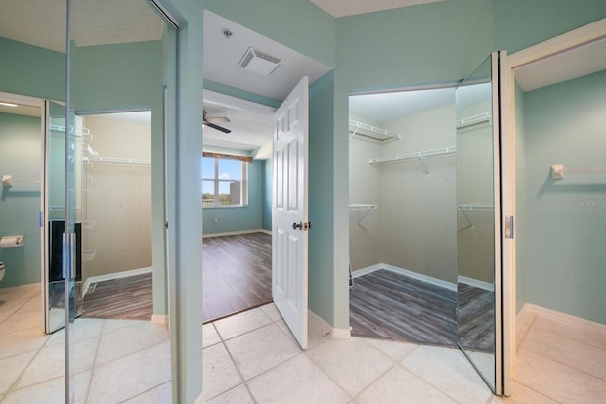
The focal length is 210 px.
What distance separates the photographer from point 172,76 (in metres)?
1.08

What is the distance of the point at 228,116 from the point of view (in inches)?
149

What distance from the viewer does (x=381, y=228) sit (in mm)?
3432

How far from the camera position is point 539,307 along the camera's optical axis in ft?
6.86

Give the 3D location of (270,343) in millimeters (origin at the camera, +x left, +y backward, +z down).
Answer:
(270, -1694, 1147)

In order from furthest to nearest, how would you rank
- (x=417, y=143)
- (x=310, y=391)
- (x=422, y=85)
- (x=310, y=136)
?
(x=417, y=143) → (x=310, y=136) → (x=422, y=85) → (x=310, y=391)

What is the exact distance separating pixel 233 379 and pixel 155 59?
6.53ft

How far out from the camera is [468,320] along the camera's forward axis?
5.57 feet

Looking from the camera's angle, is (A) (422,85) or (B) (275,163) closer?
(A) (422,85)

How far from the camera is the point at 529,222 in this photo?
7.03 ft

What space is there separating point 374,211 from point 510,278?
84.6 inches

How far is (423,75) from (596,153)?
66.2 inches

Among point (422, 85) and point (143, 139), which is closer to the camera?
point (143, 139)

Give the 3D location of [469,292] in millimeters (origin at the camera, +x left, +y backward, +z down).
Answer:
(-1323, -1693, 722)

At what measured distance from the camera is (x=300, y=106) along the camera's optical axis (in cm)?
166

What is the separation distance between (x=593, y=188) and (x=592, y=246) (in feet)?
1.64

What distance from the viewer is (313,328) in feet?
6.31

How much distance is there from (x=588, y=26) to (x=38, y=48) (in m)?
2.83

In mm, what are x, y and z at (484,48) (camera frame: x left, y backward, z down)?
(-1294, -1528, -1100)

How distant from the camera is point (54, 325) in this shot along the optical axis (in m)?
1.26

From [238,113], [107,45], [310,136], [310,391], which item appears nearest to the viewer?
[107,45]

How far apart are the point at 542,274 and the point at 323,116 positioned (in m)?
2.61

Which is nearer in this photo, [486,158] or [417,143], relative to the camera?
[486,158]
